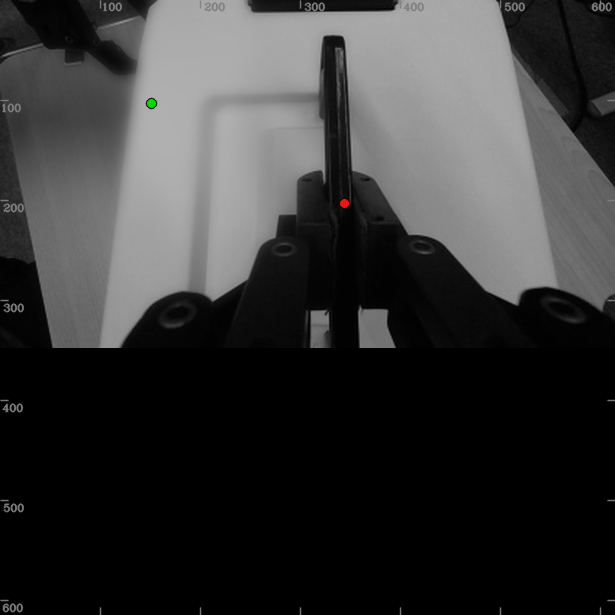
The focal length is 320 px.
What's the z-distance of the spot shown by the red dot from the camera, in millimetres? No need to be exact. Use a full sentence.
The distance between the camera and the spot shown by the red dot comes out to 86 mm.
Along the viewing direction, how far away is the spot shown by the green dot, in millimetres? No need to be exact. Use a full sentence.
As far as I can tell, the spot shown by the green dot is 135 mm from the camera.
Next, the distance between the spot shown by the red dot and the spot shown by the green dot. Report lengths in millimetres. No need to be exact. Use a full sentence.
As the crow flies, the spot shown by the red dot to the spot shown by the green dot is 99 mm.
